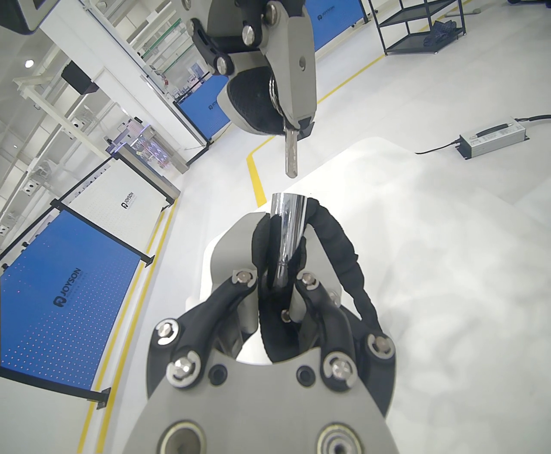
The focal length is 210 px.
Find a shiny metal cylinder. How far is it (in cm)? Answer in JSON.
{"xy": [289, 207], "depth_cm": 10.7}
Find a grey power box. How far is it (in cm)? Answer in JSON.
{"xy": [477, 142], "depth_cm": 94.6}
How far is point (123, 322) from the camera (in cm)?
205.0
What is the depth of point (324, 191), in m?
0.51
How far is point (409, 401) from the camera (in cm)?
21.0
